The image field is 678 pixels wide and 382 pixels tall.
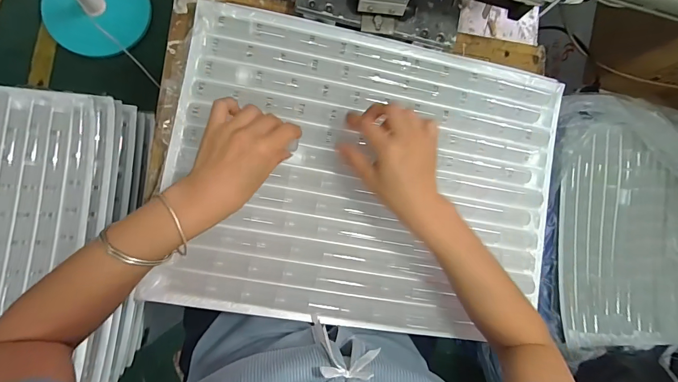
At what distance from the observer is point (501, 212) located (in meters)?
0.438

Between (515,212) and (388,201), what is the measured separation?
7.85 inches

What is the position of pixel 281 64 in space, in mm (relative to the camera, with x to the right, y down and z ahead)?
(-67, -147, 410)

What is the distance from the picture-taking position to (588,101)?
671mm

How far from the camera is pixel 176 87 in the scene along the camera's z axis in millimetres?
402

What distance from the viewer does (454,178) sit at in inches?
16.92

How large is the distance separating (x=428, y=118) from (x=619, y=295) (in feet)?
2.213

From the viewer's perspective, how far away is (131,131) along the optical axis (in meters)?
0.602

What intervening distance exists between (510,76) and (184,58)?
396 millimetres

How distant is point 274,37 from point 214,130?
155mm

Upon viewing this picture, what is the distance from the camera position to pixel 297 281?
40.7cm

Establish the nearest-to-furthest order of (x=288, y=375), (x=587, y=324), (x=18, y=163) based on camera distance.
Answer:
(x=288, y=375) < (x=18, y=163) < (x=587, y=324)

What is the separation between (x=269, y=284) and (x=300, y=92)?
221 millimetres

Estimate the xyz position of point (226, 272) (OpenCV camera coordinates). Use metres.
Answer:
(-0.122, 0.088, 0.399)

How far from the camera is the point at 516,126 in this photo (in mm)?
440

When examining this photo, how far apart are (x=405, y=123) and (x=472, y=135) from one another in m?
0.136

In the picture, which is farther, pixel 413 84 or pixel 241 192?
pixel 413 84

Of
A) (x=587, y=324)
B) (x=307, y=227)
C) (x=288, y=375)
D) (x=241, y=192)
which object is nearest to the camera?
(x=288, y=375)

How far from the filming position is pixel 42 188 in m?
0.507

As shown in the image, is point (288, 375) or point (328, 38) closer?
point (288, 375)

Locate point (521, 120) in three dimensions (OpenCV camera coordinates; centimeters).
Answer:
(23.4, -9.1, 44.2)

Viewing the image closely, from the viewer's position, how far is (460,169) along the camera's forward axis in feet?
1.410
